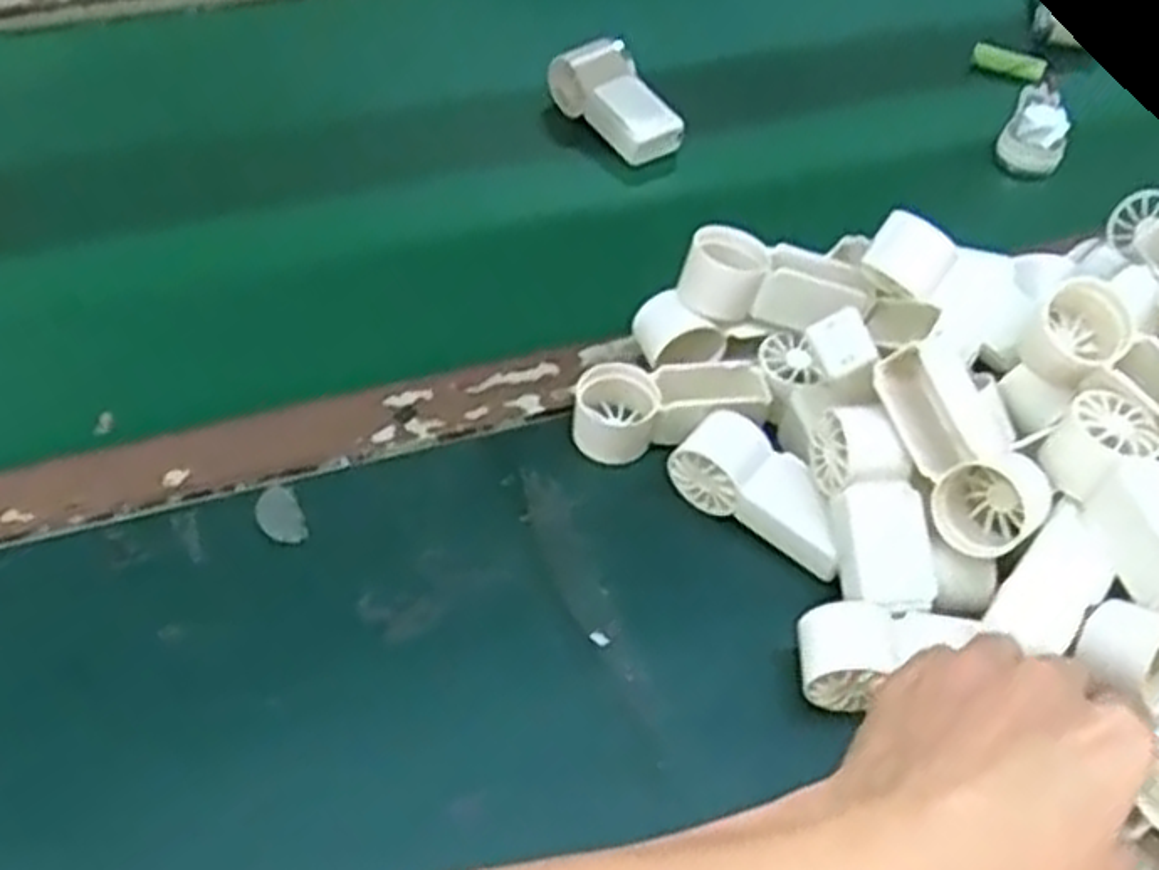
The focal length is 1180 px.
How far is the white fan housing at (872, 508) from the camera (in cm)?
51.3
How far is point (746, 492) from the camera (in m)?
0.532
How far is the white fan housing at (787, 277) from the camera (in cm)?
58.5
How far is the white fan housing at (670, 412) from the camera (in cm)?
57.6
